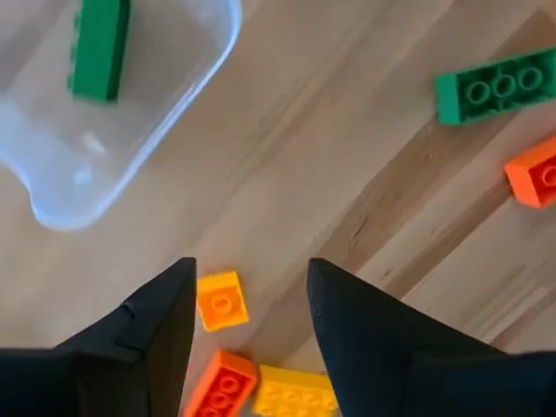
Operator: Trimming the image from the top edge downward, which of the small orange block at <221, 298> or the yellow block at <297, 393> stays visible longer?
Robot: the yellow block
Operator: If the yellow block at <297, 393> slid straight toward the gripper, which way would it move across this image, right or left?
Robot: left
